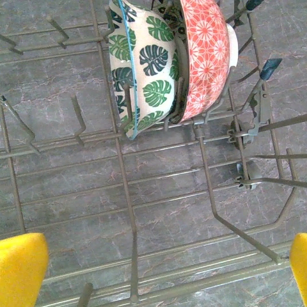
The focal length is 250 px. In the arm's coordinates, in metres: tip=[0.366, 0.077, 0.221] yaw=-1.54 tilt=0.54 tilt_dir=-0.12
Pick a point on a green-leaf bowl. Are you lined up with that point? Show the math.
Green-leaf bowl: pixel (144, 64)
Where the gripper would land: (154, 194)
Offset right in the image ≈ -0.010 m
Offset up in the image ≈ 0.101 m
Image right, in the arm's axes = (cos(yaw), sin(yaw)) = (cos(-1.54), sin(-1.54)) = (0.031, -1.000)
Image up, in the arm's axes = (-sin(yaw), cos(yaw)) = (1.000, 0.031)
Move = offset right · image right + offset up · image up = -0.010 · (0.031, -1.000) + 0.101 · (1.000, 0.031) = (0.101, 0.013) m
Target = tip + move = (0.366, 0.077) + (0.101, 0.013) = (0.467, 0.090) m
Distance to move = √(0.101² + 0.013²) = 0.102 m
Lined up (within 0.02 m)? 0.102 ≥ 0.02, so no
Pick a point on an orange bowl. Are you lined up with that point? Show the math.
Orange bowl: pixel (205, 57)
Where the gripper would land: (154, 194)
Offset right in the image ≈ 0.031 m
Offset up in the image ≈ 0.105 m
Image right, in the arm's axes = (cos(yaw), sin(yaw)) = (cos(-1.54), sin(-1.54)) = (0.031, -1.000)
Image up, in the arm's axes = (-sin(yaw), cos(yaw)) = (1.000, 0.031)
Move = offset right · image right + offset up · image up = 0.031 · (0.031, -1.000) + 0.105 · (1.000, 0.031) = (0.106, -0.028) m
Target = tip + move = (0.366, 0.077) + (0.106, -0.028) = (0.472, 0.049) m
Distance to move = √(0.106² + (-0.028)²) = 0.110 m
Lined up (within 0.02 m)? 0.110 ≥ 0.02, so no
